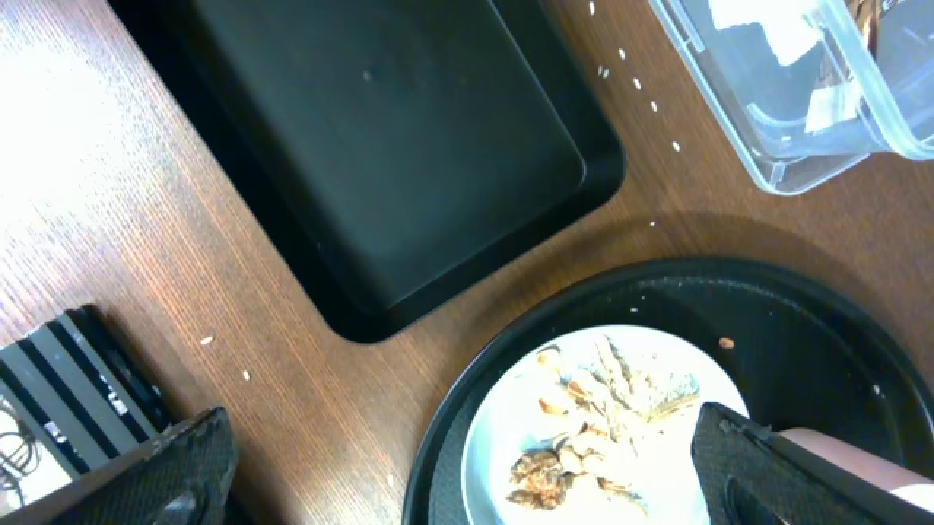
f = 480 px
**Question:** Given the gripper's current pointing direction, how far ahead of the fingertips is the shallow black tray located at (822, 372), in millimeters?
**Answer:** Around 181 millimeters to go.

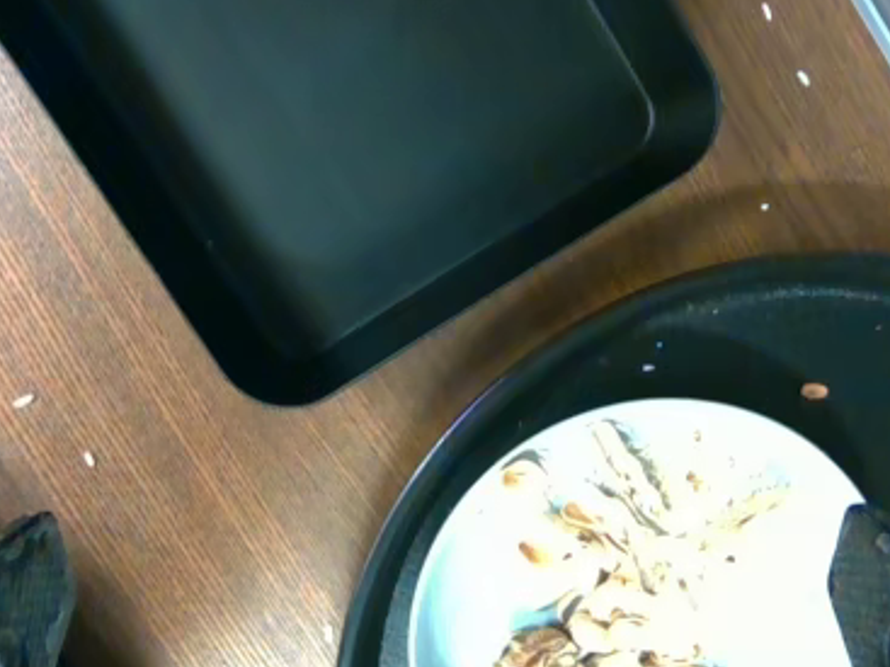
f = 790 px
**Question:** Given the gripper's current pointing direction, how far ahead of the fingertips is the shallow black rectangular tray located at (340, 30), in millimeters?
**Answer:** Around 224 millimeters to go.

